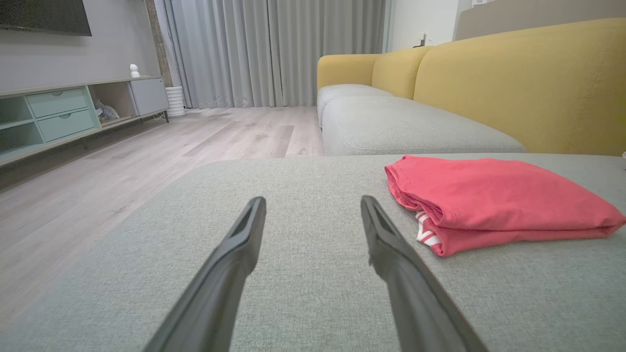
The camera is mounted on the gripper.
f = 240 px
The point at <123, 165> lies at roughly 151.0cm from the camera.
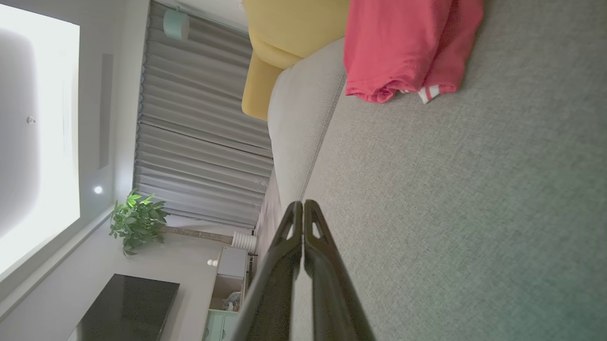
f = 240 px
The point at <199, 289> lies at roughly 274.8cm from the camera.
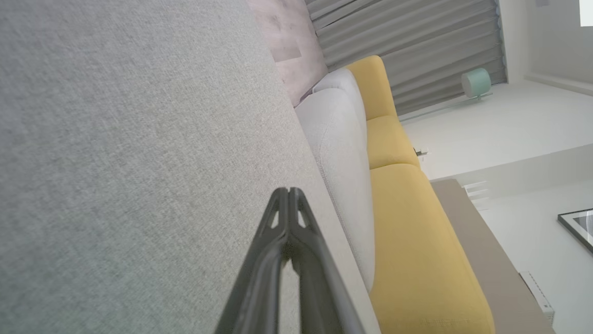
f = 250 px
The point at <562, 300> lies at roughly 111.7cm from the camera.
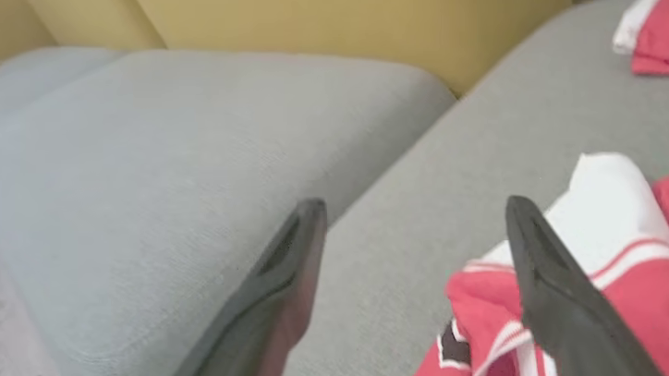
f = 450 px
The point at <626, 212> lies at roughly 19.5cm from the camera.
